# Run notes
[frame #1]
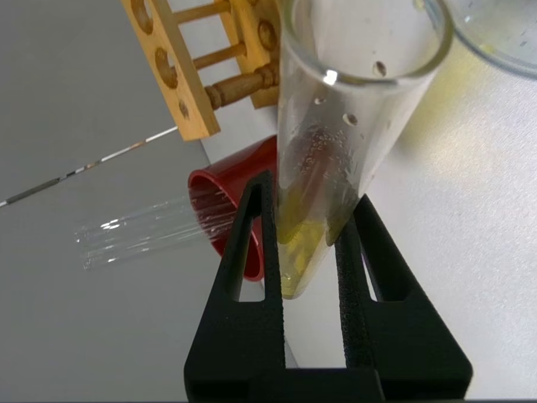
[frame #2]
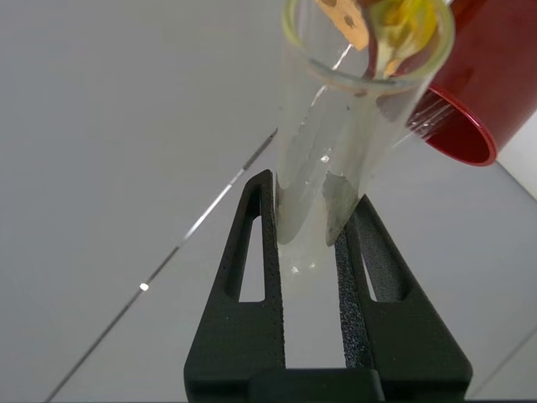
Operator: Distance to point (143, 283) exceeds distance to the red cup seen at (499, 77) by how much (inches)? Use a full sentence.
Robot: The distance from the camera to point (143, 283) minus the distance to the red cup seen at (499, 77) comes out to 10.0 in.
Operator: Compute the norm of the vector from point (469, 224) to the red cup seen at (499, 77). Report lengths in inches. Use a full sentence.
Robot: Measured point to point, point (469, 224) and the red cup seen at (499, 77) are 12.1 in apart.
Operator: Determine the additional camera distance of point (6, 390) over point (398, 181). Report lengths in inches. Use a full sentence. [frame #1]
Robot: Along the optical axis, point (6, 390) is offset behind point (398, 181) by 4.9 in.
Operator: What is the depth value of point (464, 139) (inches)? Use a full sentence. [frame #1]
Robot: The range from the camera to point (464, 139) is 7.4 in.
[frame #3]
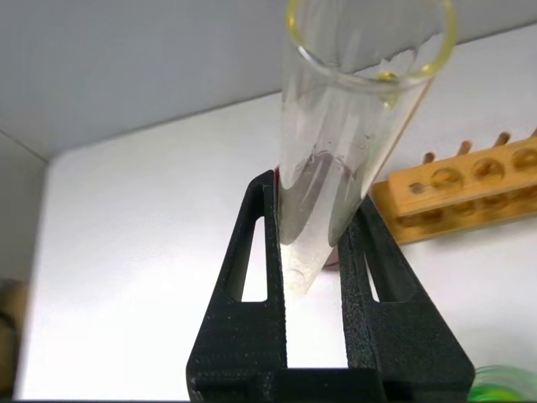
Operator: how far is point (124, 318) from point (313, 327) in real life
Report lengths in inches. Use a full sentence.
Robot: From point (313, 327) to point (124, 318) it is 7.8 in.
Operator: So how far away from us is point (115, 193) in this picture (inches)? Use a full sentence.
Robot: The distance from the camera to point (115, 193) comes out to 18.3 in.
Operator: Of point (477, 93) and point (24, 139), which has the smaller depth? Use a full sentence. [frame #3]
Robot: Of point (477, 93) and point (24, 139), the camera is closer to point (477, 93).
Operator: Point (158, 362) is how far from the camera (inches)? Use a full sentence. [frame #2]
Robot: The distance between the lens and point (158, 362) is 18.2 in.
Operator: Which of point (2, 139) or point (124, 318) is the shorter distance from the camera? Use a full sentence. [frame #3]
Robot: Looking at point (2, 139) and point (124, 318), the camera sits closer to point (124, 318).
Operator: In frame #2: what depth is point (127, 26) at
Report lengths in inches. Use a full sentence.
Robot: The image puts point (127, 26) at a depth of 15.2 in.
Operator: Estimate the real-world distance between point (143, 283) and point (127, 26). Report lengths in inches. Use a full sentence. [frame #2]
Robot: From point (143, 283) to point (127, 26) it is 11.0 in.
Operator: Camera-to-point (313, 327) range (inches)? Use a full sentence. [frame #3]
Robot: Looking through the camera, point (313, 327) is about 13.7 in away.
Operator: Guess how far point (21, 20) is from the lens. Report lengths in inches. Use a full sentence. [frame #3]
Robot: Point (21, 20) sits 13.5 in from the camera.
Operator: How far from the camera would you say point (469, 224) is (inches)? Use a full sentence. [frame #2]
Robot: From the lens, point (469, 224) is about 17.8 in away.
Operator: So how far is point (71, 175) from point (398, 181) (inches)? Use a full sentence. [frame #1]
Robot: Point (398, 181) lies at a distance from point (71, 175) of about 12.1 in.
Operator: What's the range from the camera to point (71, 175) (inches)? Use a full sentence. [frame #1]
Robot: The camera is separated from point (71, 175) by 14.7 in.
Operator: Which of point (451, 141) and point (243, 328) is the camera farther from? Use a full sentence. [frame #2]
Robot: Of the pair point (451, 141) and point (243, 328), the one farther out is point (451, 141).
